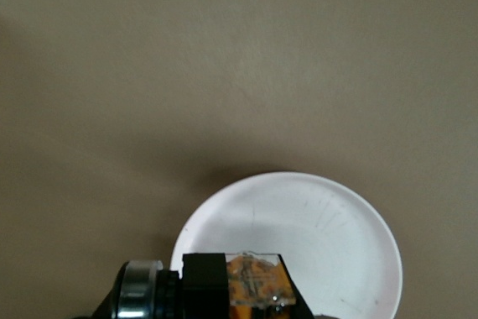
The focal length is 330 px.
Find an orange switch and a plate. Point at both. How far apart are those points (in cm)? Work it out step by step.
Orange switch: pixel (235, 304), depth ≈ 11.5 cm
Plate: pixel (330, 239), depth ≈ 26.7 cm
Difference across the image ≈ 8.1 cm
Depth difference = 26.7 - 11.5 = 15.2 cm
Straight-line distance = sqrt(difference across the image^2 + depth difference^2) = sqrt(8.1^2 + 15.2^2) = 17.2 cm
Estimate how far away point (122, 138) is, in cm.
26.4
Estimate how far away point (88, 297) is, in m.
0.294
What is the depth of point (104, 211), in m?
0.277
